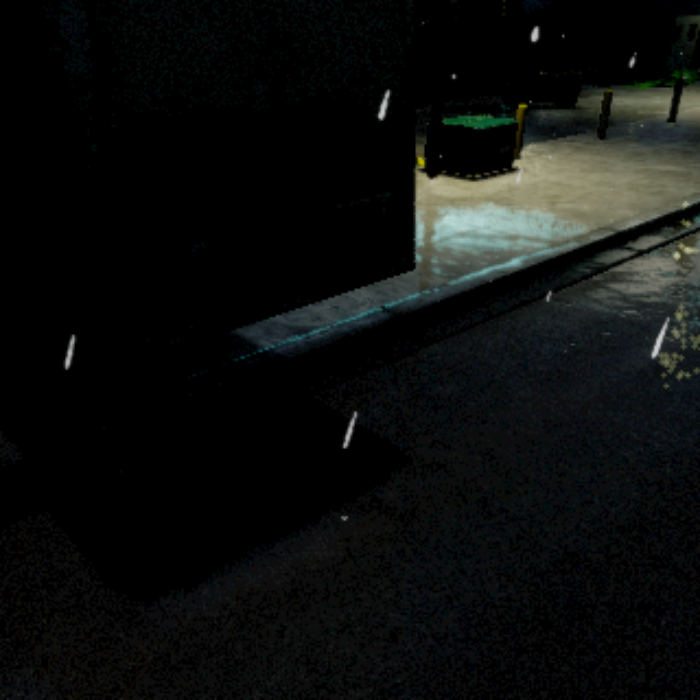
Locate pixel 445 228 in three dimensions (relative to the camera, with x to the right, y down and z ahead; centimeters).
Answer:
(149, -203, 1184)

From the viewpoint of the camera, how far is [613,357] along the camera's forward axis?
8.30 meters

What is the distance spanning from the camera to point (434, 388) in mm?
7494

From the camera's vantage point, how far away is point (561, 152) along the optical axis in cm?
1789

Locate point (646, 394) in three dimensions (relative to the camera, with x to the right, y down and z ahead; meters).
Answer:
(2.88, 0.42, 7.56)

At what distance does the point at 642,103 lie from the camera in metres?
27.0

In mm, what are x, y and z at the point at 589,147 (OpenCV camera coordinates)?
(5793, -5085, 18392)

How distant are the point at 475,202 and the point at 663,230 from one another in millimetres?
3077

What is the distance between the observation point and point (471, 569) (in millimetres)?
5151

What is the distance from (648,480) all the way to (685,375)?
7.14ft

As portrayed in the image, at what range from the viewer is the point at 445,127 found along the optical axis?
1513 centimetres

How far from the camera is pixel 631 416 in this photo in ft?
23.5

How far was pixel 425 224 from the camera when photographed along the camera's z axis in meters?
12.1

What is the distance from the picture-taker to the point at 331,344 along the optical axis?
7781 millimetres
